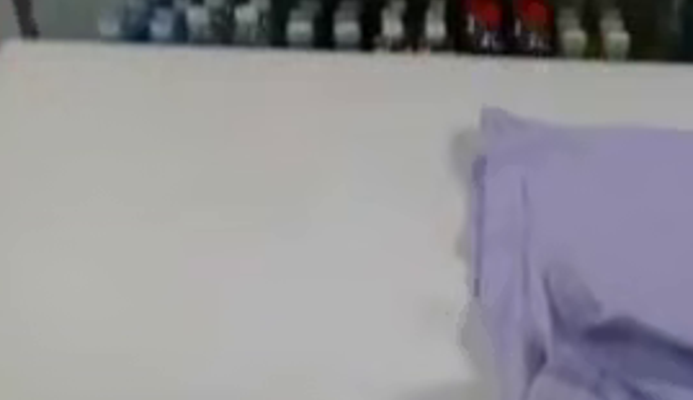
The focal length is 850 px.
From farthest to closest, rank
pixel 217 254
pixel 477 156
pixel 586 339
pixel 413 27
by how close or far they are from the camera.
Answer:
pixel 413 27 > pixel 477 156 > pixel 217 254 > pixel 586 339

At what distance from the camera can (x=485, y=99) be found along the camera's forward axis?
0.506m

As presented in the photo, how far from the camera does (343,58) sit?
56.9 centimetres

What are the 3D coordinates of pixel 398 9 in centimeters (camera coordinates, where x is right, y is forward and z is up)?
(9.4, 149.0, 32.3)

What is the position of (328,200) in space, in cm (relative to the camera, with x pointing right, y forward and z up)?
(-0.7, 41.0, 0.0)

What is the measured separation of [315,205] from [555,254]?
0.383 ft

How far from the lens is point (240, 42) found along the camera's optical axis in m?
1.411

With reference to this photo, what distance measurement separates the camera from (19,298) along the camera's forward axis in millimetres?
352

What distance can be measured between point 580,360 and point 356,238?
124 mm

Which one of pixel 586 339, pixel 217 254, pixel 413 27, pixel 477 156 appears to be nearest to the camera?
pixel 586 339

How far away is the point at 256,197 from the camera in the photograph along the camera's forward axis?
1.361ft

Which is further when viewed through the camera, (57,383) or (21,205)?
(21,205)

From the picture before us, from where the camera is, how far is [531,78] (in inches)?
21.03

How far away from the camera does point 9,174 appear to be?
0.443m

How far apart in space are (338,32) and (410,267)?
109.6cm

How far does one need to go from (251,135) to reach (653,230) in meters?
0.220

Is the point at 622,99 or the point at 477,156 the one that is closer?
the point at 477,156

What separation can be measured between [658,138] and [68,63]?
365 mm

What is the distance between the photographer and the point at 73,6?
4.830 feet

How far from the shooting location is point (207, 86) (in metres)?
0.538

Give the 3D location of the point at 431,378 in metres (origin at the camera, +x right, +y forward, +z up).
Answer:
(0.030, 0.295, -0.062)

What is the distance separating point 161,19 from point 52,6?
156 millimetres

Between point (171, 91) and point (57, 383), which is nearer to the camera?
point (57, 383)
